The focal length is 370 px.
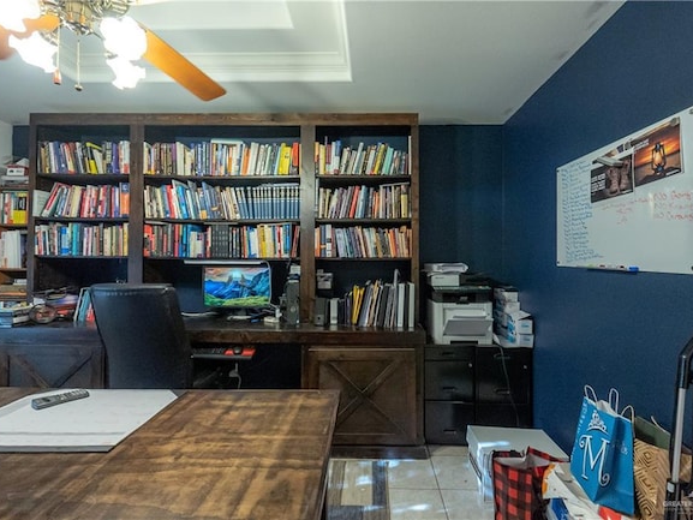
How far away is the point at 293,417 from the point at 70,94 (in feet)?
9.09

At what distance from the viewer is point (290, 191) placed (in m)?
2.73

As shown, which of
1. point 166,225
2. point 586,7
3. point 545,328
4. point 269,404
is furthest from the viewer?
point 166,225

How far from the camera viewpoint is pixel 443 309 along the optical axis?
2.55m

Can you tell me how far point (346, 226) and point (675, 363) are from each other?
206cm

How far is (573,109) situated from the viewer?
6.36 ft

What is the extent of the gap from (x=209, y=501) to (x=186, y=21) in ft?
7.30

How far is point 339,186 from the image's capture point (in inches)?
116

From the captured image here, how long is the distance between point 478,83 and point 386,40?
2.58ft

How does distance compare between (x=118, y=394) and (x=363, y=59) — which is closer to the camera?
(x=118, y=394)

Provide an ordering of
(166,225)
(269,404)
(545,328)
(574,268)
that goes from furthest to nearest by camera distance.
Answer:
(166,225) > (545,328) > (574,268) > (269,404)

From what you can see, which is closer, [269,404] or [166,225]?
[269,404]

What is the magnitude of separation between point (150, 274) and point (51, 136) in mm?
1313

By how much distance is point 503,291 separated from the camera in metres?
2.69

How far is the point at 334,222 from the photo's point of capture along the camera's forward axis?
9.26 feet

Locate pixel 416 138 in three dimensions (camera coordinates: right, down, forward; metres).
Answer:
(0.51, -0.88, 2.65)

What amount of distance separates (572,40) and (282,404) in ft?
7.10

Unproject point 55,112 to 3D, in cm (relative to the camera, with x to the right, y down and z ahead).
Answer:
(-222, -113, 280)

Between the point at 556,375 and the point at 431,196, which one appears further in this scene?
the point at 431,196

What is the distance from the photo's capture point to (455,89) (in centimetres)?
241

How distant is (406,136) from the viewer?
2.99m

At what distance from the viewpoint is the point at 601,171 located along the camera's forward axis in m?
1.67

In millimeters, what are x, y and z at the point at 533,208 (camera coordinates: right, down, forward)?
(1246, -344, 2423)
